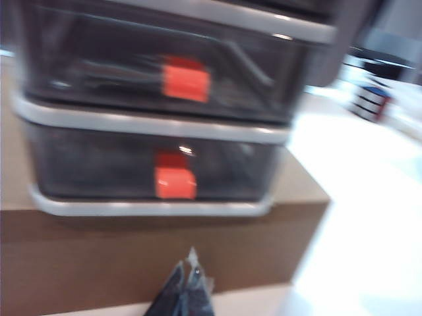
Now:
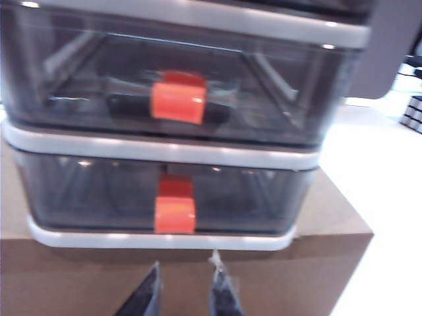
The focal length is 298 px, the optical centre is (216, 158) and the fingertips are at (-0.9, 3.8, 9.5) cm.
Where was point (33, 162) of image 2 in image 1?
[44, 135]
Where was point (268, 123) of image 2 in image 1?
[247, 104]
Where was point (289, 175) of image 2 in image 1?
[266, 149]
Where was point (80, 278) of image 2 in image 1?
[80, 245]
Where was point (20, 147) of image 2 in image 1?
[34, 121]
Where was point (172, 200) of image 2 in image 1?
[172, 171]
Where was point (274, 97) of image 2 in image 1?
[250, 82]
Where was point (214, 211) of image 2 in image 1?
[203, 182]
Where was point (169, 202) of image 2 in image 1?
[170, 172]
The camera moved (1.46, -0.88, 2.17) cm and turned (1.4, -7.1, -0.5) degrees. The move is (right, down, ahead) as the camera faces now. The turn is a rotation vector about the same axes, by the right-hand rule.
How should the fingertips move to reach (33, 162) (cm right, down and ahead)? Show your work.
In image 1: (44, 135)
Lens distortion: small
Corrected for the turn = (44, 135) rotated by (-1.4, 7.1, 0.5) degrees = (91, 142)
Disparity in x = 91 − 33 = 58 px
Pixels from centre = 91 − 216 = -125 px
Depth = (focal length × move right − pixels from centre × move ahead) ÷ disparity = (298 × 1.46 − (-125) × 2.17) ÷ 58 = (435.08 − (-271.25)) ÷ 58 = 706.33 ÷ 58 = 12.2 cm
Right of the camera = (x − centre x) × depth ÷ focal length = (33 − 216) × 12.2 ÷ 298 = -7.5 cm
Down from the camera = (y − centre y) × depth ÷ focal length = (162 − 158) × 12.2 ÷ 298 = 0.2 cm
Offset = (right, down, depth) − fingertips = (-7.5, 0.2, 12.2) − (-0.9, 3.8, 9.5) = (-6.6, -3.6, 2.7) cm
Between the fingers? no
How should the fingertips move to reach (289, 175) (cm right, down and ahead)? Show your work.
In image 1: (266, 149)
Lens distortion: small
Corrected for the turn = (266, 149) rotated by (-1.4, 7.1, 0.5) degrees = (305, 157)
Disparity in y = 157 − 175 = -18 px
Pixels from centre = 157 − 158 = -1 px
Depth = (focal length × move down − pixels from centre × move ahead) ÷ disparity = (298 × (-0.88) − (-1) × 2.17) ÷ (-18) = (-262.24 − (-2.17)) ÷ (-18) = -260.07 ÷ (-18) = 14.4 cm
Right of the camera = (x − centre x) × depth ÷ focal length = (289 − 216) × 14.4 ÷ 298 = 3.5 cm
Down from the camera = (y − centre y) × depth ÷ focal length = (175 − 158) × 14.4 ÷ 298 = 0.8 cm
Offset = (right, down, depth) − fingertips = (3.5, 0.8, 14.4) − (-0.9, 3.8, 9.5) = (4.4, -3.0, 4.9) cm
Between the fingers? no
